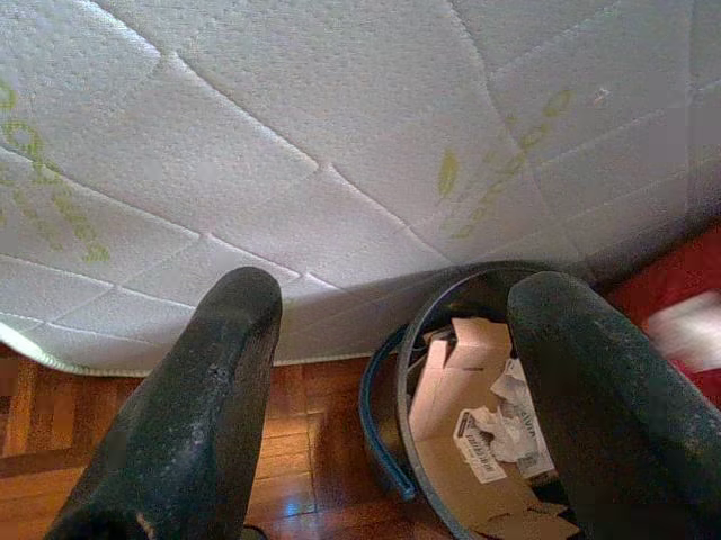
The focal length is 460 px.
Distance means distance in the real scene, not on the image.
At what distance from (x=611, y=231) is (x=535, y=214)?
11.1 cm

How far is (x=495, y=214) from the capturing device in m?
0.374

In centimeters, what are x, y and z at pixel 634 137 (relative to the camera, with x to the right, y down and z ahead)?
(18.4, -8.9, 31.1)

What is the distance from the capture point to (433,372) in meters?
0.498

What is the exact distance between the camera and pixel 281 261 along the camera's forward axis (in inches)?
15.01

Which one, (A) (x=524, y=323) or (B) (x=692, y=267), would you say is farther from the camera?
(B) (x=692, y=267)

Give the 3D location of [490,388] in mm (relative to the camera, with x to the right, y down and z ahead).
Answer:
(153, 147, 559)

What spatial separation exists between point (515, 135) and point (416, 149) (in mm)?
64

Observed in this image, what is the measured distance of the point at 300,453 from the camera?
2.044 feet

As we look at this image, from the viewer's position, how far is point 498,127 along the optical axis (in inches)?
10.87

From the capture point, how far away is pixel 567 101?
0.875ft

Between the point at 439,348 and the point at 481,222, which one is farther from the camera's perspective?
the point at 439,348

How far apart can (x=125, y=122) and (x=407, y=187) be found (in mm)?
174

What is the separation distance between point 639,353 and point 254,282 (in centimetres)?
6.8

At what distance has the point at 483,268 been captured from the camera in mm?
458

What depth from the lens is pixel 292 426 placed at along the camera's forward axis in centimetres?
63.7

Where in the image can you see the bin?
(424,336)

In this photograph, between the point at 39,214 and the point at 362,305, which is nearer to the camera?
the point at 39,214
